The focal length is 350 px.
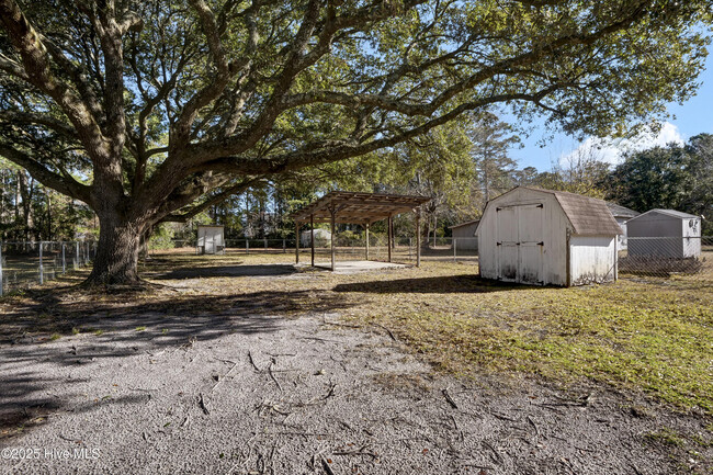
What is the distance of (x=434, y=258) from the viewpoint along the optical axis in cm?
2364

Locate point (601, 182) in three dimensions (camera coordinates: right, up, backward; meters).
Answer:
(19.68, 4.40, -28.45)

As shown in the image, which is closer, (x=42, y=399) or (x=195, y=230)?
(x=42, y=399)

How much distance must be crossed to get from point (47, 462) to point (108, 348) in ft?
8.84

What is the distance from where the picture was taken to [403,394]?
321 cm

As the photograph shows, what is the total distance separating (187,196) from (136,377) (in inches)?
305

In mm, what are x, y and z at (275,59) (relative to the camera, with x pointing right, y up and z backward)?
(-1944, 4285, -8547)

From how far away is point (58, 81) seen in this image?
7.43 metres

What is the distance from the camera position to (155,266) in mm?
18391

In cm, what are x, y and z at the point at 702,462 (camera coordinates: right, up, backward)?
(213, -138, -218)

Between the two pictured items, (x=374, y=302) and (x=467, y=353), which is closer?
(x=467, y=353)

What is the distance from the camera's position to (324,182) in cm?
1658

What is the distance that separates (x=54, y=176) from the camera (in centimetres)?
925

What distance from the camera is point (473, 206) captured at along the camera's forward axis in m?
31.1

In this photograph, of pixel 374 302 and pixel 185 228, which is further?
pixel 185 228

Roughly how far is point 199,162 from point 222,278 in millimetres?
5392

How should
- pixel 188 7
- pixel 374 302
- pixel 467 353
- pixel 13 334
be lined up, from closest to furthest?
pixel 467 353, pixel 13 334, pixel 374 302, pixel 188 7

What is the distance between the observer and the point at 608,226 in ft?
38.3

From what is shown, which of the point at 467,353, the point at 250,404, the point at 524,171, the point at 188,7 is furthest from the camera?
the point at 524,171

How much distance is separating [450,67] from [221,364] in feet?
31.0

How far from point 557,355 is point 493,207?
8.81 metres

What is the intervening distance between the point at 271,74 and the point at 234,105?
2.58 meters

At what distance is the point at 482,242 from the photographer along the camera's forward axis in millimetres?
12688
